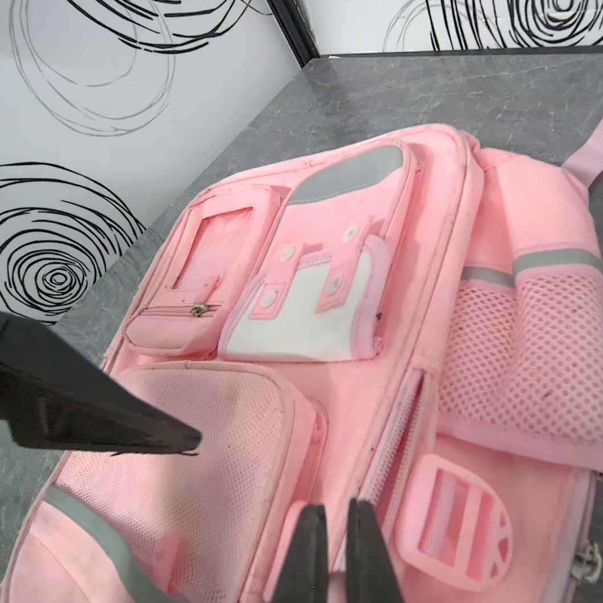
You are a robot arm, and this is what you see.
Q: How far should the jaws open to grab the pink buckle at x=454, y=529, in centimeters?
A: The width across the pink buckle at x=454, y=529 works out to 4.2 centimeters.
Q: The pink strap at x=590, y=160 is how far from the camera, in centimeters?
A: Looking through the camera, the pink strap at x=590, y=160 is about 26.8 centimeters away.
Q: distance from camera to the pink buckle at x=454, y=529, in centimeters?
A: The pink buckle at x=454, y=529 appears at a camera distance of 12.9 centimeters.
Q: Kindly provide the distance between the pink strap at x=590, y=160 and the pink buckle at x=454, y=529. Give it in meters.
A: A string stretched from the pink strap at x=590, y=160 to the pink buckle at x=454, y=529 would measure 0.258 meters.
